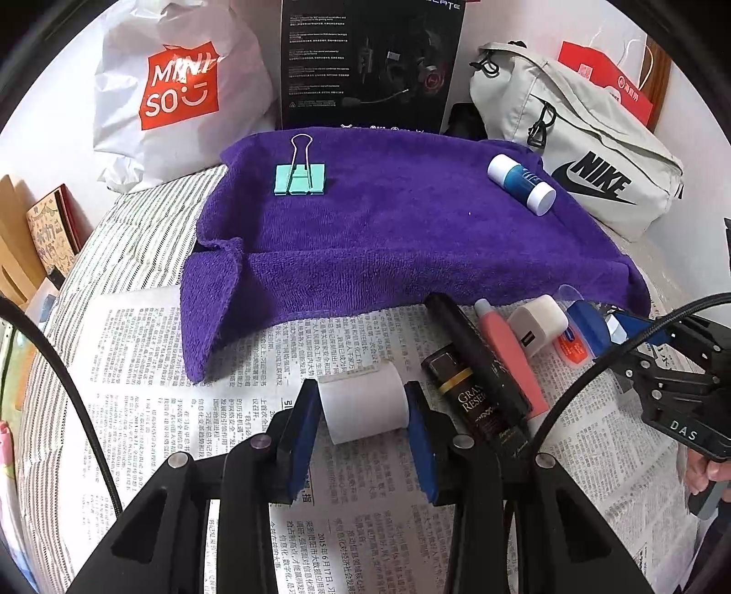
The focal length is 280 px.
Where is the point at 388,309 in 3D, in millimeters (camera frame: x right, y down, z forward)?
(15, -5, 157)

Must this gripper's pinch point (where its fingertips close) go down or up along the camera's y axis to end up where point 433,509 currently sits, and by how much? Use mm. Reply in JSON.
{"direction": "down", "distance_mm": 47}

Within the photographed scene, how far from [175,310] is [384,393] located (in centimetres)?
13.4

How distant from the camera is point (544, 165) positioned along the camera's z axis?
0.27 m

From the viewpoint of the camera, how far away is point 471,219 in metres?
0.21

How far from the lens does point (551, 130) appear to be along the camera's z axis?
223 mm

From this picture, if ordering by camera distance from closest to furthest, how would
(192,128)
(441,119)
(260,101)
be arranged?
1. (192,128)
2. (260,101)
3. (441,119)

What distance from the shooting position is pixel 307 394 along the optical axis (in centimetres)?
10.5

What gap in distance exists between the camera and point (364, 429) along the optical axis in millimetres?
101

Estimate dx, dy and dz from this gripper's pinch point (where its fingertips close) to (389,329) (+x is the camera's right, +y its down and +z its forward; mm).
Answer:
(15, -29, 20)

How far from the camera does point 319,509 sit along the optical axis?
0.10m

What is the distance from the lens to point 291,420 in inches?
3.45

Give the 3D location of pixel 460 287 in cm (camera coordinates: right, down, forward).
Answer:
(5.4, -1.7, 14.7)

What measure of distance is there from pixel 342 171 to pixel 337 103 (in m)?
0.12

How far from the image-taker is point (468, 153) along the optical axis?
0.874ft

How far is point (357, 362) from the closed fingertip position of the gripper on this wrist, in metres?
0.01

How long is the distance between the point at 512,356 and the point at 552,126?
0.31m

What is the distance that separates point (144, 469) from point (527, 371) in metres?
0.20

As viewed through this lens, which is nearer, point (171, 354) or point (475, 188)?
point (171, 354)

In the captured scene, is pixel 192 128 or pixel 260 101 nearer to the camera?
pixel 192 128

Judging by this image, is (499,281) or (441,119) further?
(441,119)

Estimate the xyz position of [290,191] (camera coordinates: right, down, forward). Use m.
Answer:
(-0.059, -0.106, 0.211)

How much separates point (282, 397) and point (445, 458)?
8.1cm

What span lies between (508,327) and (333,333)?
0.10 m

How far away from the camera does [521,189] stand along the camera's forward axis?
232 millimetres

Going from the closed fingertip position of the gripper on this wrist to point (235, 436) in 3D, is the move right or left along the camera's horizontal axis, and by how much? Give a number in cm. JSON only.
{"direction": "left", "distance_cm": 5.7}

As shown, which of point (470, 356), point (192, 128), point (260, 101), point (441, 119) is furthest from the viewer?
point (441, 119)
